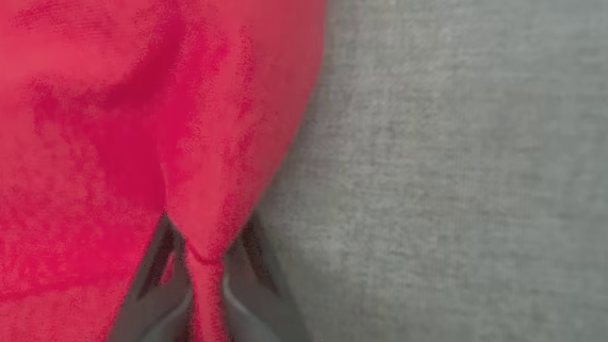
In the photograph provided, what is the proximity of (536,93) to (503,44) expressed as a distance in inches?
0.44

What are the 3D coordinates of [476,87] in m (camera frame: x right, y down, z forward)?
(0.032, -0.016, 0.106)

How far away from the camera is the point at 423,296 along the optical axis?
0.101 meters

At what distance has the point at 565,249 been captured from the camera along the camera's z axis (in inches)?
3.86

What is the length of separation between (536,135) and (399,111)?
23 mm

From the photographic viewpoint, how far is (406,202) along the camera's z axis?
0.105m

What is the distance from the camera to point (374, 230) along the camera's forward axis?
0.105 metres

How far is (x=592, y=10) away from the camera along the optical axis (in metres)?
0.104

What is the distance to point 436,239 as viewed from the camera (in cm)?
10.3

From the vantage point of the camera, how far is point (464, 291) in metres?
0.100

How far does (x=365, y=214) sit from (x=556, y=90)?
1.59 inches

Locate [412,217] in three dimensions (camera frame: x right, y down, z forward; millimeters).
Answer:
(19, 8, 104)

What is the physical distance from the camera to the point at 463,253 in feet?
0.332

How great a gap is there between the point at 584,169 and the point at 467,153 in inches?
0.71

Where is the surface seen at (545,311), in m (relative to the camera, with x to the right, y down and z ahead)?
(0.039, 0.023, 0.097)

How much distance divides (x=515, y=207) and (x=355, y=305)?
0.108 ft

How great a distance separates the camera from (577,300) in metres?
0.096
